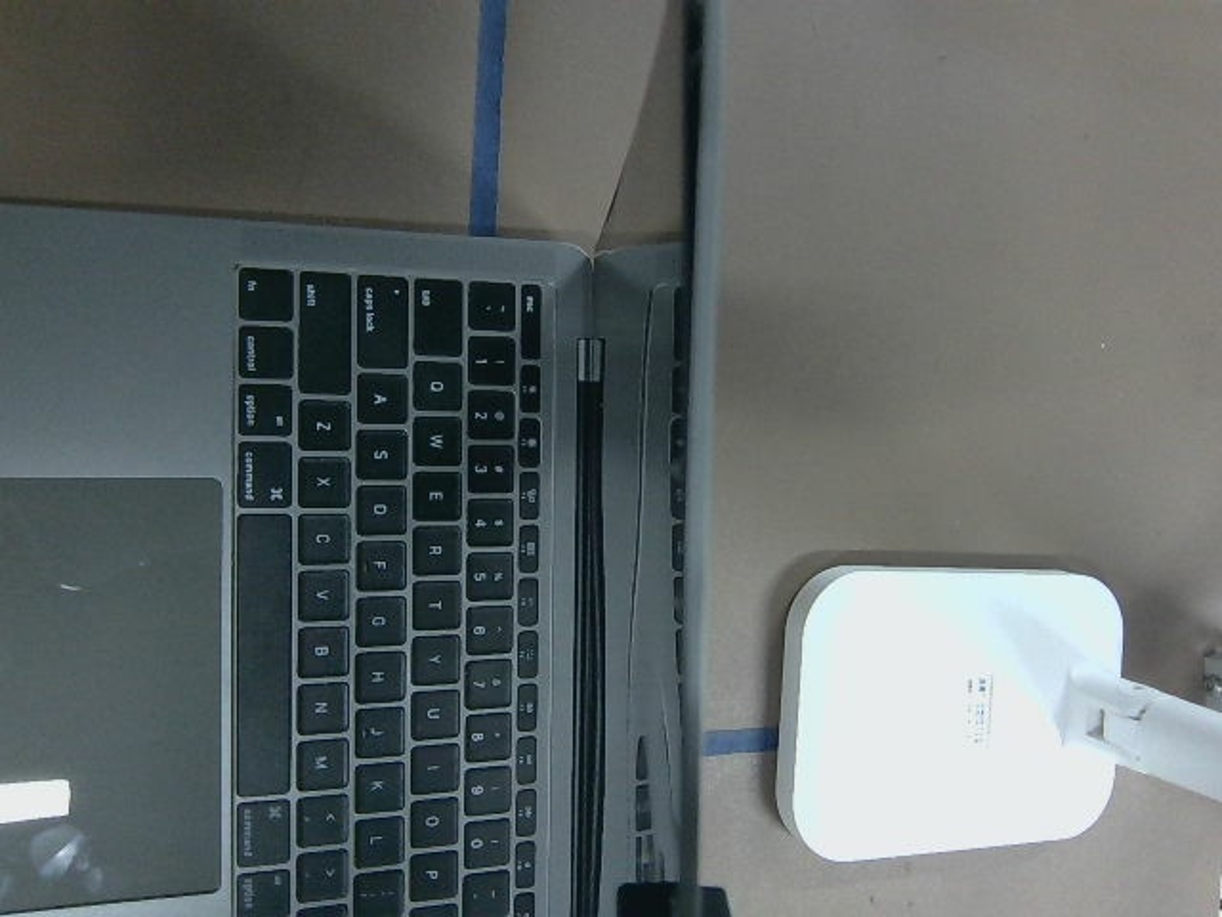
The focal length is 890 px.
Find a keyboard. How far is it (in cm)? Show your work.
Pixel: (392, 593)
Edges: (235, 591), (548, 593)
Size in the image = sqrt((548 - 235)**2 + (593 - 591)**2) = 313 px
Actual size ~ 10.7 cm
Distance = focal length * actual size / size in the image = 890 * 10.7 / 313 = 30.4 cm
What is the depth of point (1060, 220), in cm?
41.4
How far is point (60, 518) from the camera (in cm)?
27.8
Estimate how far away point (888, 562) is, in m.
0.385
